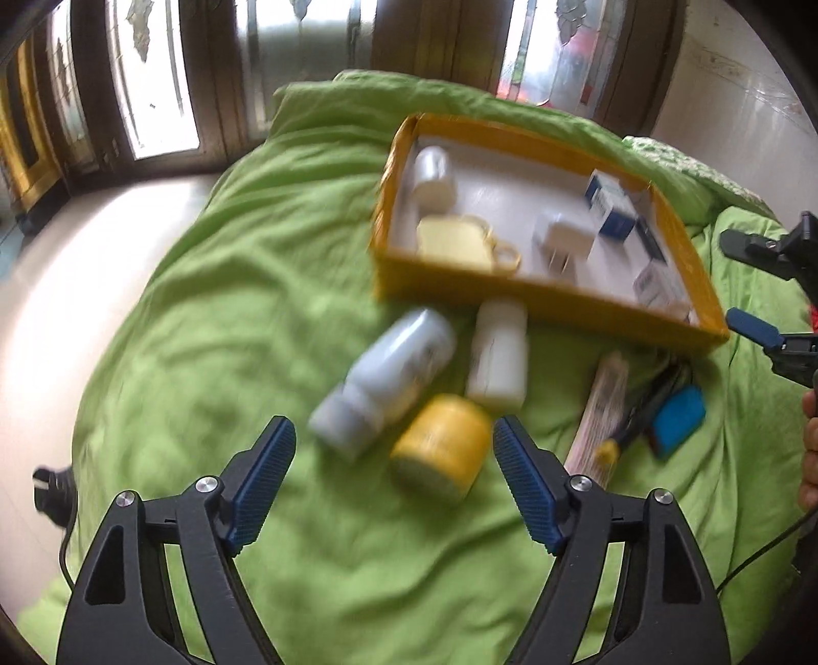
(1) What sign is the long flat printed box at 601,409's horizontal offset from centre if leftward counts as positive, positive or negative? Answer in JSON.
Solution: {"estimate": "negative"}
(2) Is the horizontal gap from the long flat printed box at 601,409 to the left edge bigger than half the image width? Answer in JSON.
Solution: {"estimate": "yes"}
